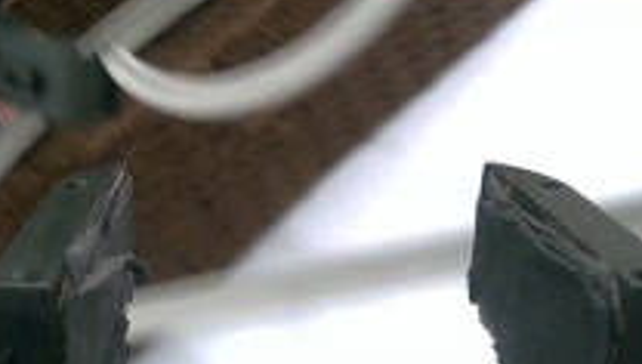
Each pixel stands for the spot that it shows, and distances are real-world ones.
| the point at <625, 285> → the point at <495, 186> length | 3.0 centimetres |
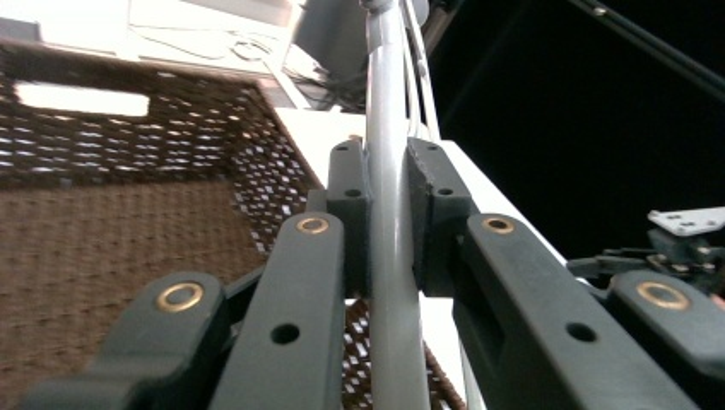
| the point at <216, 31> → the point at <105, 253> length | 196.6 centimetres |
